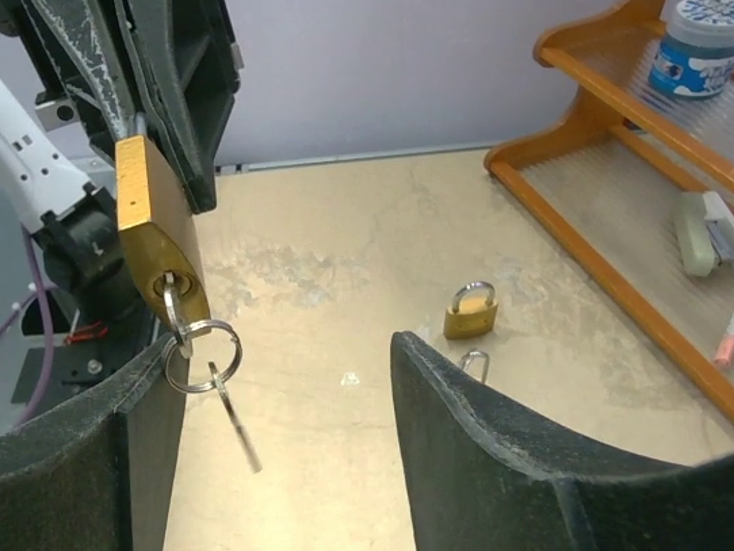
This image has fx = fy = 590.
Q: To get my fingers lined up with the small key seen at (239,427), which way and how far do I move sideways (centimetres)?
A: 4.9 centimetres left, approximately.
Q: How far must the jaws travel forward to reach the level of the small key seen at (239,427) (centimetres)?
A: Something like 14.7 centimetres.
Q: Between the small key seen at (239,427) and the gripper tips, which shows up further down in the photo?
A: The small key seen at (239,427) is further down in the photo.
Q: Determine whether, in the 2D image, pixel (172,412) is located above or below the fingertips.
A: Pixel (172,412) appears below the fingertips in the 2D image.
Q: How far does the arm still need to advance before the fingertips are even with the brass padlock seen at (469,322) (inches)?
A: Estimated 9.2 inches.
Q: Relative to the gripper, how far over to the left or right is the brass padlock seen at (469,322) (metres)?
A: That's 0.165 metres right.
